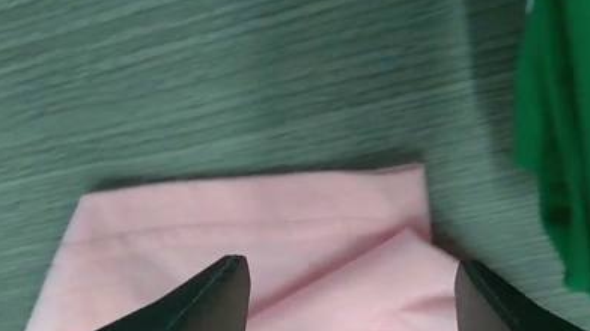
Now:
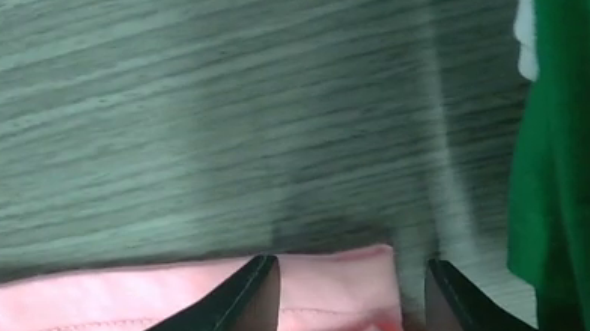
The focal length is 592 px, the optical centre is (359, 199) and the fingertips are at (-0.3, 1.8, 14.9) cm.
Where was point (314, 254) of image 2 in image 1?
[360, 170]
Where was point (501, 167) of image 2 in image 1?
[513, 96]
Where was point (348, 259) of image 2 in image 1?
[388, 174]
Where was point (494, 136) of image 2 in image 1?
[509, 69]
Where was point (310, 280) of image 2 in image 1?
[354, 193]
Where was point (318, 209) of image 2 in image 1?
[367, 130]
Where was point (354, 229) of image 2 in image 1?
[395, 147]
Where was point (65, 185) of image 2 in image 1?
[169, 107]
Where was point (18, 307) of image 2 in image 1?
[124, 209]
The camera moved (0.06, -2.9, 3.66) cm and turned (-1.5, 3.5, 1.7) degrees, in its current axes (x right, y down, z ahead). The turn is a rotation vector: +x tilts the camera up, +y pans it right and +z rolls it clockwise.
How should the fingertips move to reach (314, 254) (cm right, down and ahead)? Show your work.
In image 1: (360, 170)
Lens distortion: small
With the camera's turn undone = (360, 170) rotated by (1.5, -3.5, -1.7) degrees = (323, 155)
Shift in y = 155 - 254 = -99 px
Pixels from centre = 155 - 199 = -44 px
Depth = (focal length * move down - pixels from centre * move ahead) / shift = (592 * (-2.9) - (-44) * 3.66) / (-99) = (-1716.8 - (-161.04)) / (-99) = -1555.76 / (-99) = 15.7 cm
Right of the camera = (x - centre x) * depth / focal length = (314 - 359) * 15.7 / 592 = -1.2 cm
Down from the camera = (y - centre y) * depth / focal length = (254 - 199) * 15.7 / 592 = 1.5 cm
From the fingertips = (right, down, depth) - fingertips = (-1.2, 1.5, 15.7) - (-0.3, 1.8, 14.9) = (-0.9, -0.3, 0.8) cm
Between the fingers? maybe
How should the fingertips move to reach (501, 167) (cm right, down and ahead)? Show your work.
In image 1: (513, 96)
Lens distortion: small
With the camera's turn undone = (513, 96) rotated by (1.5, -3.5, -1.7) degrees = (472, 78)
Shift in y = 78 - 167 = -89 px
Pixels from centre = 78 - 199 = -121 px
Depth = (focal length * move down - pixels from centre * move ahead) / shift = (592 * (-2.9) - (-121) * 3.66) / (-89) = (-1716.8 - (-442.86)) / (-89) = -1273.94 / (-89) = 14.3 cm
Right of the camera = (x - centre x) * depth / focal length = (501 - 359) * 14.3 / 592 = 3.4 cm
Down from the camera = (y - centre y) * depth / focal length = (167 - 199) * 14.3 / 592 = -0.8 cm
From the fingertips = (right, down, depth) - fingertips = (3.4, -0.8, 14.3) - (-0.3, 1.8, 14.9) = (3.7, -2.6, -0.6) cm
Between the fingers? no
